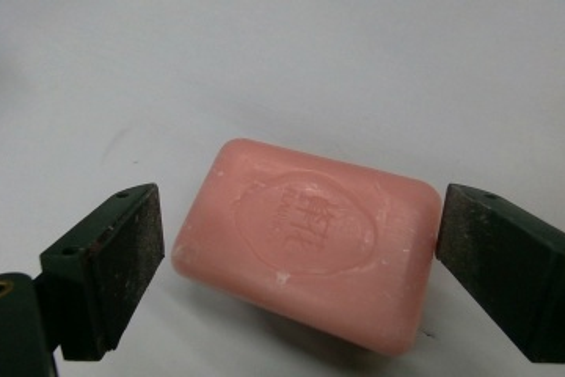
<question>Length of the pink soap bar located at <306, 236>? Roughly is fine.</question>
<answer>~8 centimeters</answer>
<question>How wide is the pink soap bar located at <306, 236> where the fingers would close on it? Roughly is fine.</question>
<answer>~5 centimeters</answer>
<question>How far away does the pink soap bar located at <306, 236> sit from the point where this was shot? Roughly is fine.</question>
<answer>~11 centimeters</answer>
